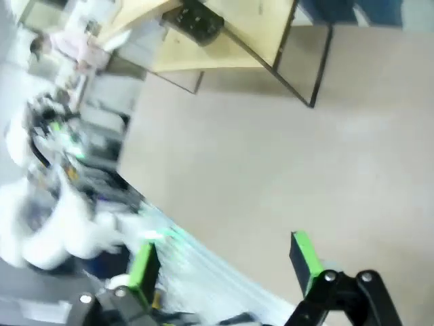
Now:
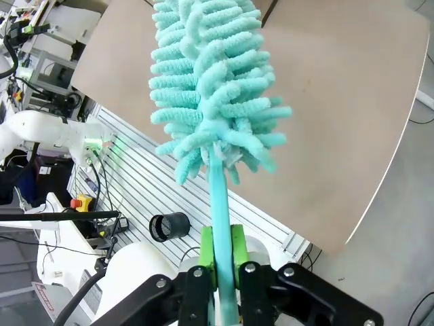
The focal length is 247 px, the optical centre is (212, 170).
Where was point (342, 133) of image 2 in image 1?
[415, 238]
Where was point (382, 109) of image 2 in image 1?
out of view
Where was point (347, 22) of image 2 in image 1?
[408, 83]
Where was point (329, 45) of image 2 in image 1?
[393, 120]
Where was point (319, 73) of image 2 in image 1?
[386, 161]
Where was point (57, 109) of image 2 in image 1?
[116, 183]
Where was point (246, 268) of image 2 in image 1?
on the gripper
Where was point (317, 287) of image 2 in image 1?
on the gripper
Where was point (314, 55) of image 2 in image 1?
[377, 137]
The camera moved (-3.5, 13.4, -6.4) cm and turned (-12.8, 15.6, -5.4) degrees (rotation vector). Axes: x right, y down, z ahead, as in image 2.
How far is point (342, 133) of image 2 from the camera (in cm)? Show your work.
Match in image 1: (415, 238)
Lens distortion: too large to triangulate
Estimated depth ≈ 44.9 cm
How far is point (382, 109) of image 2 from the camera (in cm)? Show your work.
Match in image 1: out of view, so can't triangulate
Estimated depth ≈ 39.8 cm
